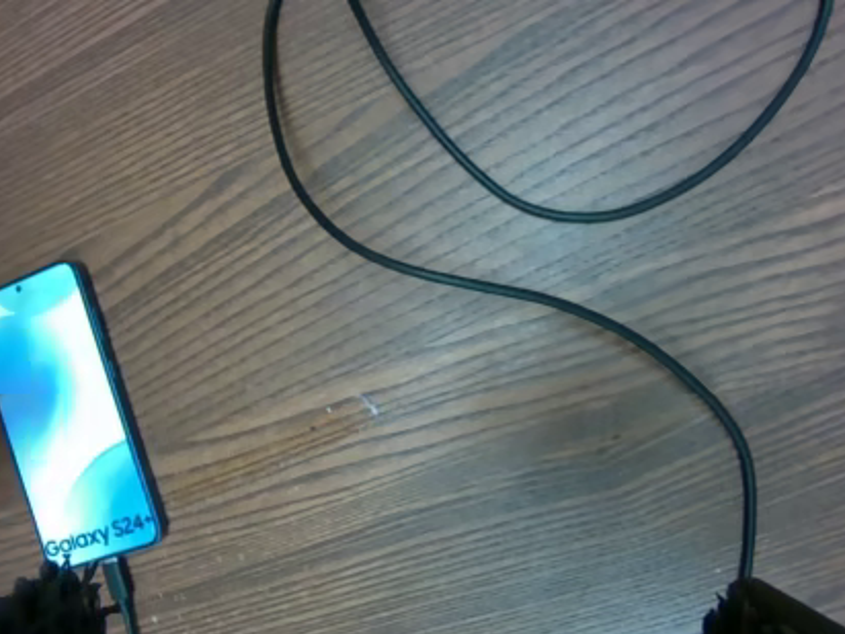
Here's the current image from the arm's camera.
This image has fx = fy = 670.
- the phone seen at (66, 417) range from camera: 35 centimeters.
